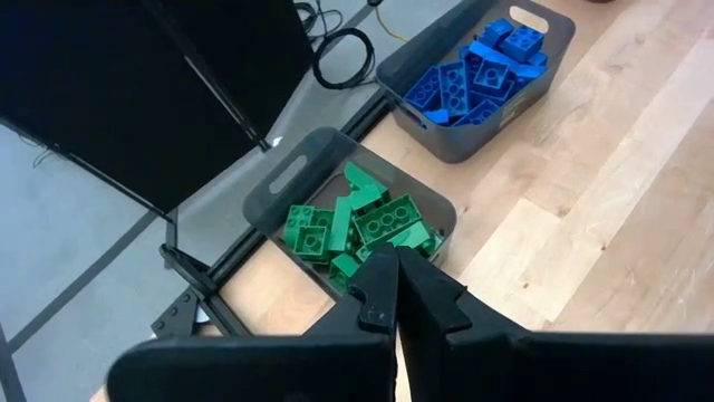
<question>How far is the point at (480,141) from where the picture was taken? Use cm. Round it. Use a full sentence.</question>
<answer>The camera is separated from the point at (480,141) by 42 cm.</answer>
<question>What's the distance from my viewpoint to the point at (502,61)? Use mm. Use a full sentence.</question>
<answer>The depth of the point at (502,61) is 435 mm.</answer>
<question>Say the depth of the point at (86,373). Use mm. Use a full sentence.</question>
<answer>The camera is separated from the point at (86,373) by 1383 mm.</answer>
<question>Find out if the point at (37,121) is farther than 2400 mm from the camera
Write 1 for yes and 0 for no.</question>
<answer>0</answer>
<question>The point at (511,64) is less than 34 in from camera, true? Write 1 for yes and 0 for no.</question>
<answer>1</answer>
